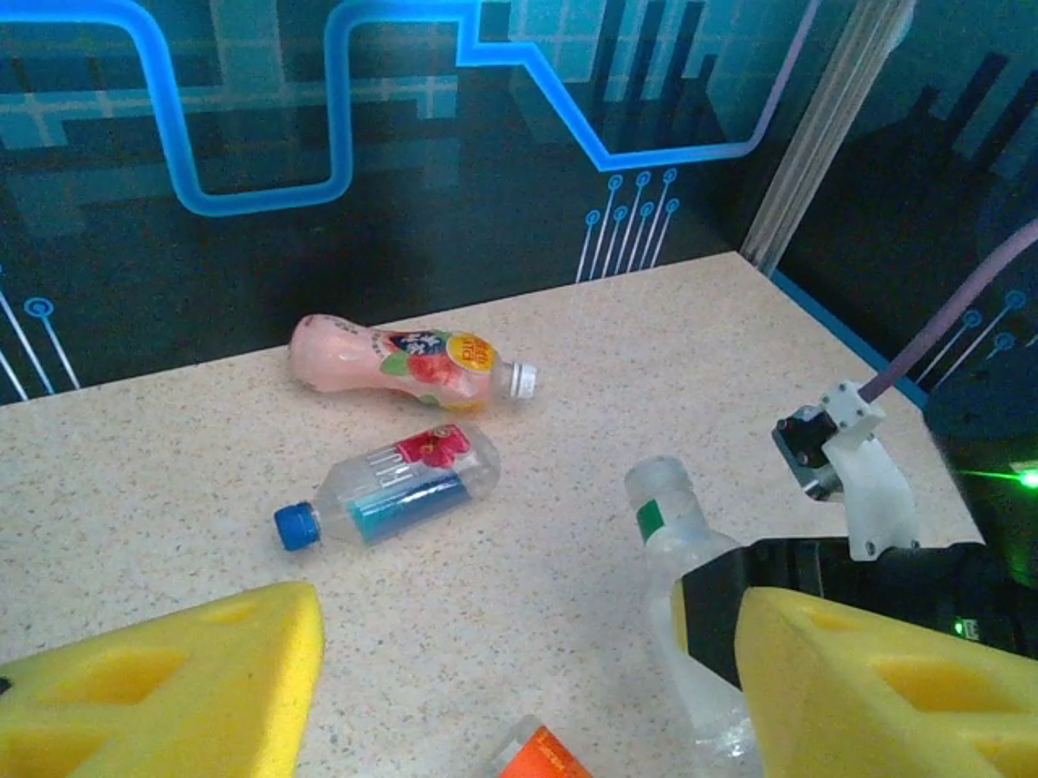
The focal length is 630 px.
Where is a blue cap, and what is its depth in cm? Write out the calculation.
Position in the image: (297, 519)
Opposite edges: (291, 506), (304, 546)
Size in pixels = sqrt((304 - 291)^2 + (546 - 506)^2) = 42 px
Actual size: about 2.9 cm
Distance from the camera = focal length * actual size / size in pixels = 630 * 2.9 / 42 = 43.5 cm
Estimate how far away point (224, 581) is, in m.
0.43
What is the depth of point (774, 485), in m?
0.56
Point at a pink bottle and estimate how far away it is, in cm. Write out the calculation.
Position in the image: (451, 371)
Opposite edges: (289, 349), (535, 380)
Size in pixels = sqrt((535 - 289)^2 + (380 - 349)^2) = 248 px
Actual size: about 20.8 cm
Distance from the camera = focal length * actual size / size in pixels = 630 * 20.8 / 248 = 52.8 cm
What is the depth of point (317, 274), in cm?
56.2
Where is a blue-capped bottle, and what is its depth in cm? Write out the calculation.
Position in the image: (383, 490)
Opposite edges: (278, 531), (497, 451)
Size in pixels = sqrt((497 - 278)^2 + (531 - 451)^2) = 233 px
Actual size: about 16.4 cm
Distance from the camera = focal length * actual size / size in pixels = 630 * 16.4 / 233 = 44.3 cm
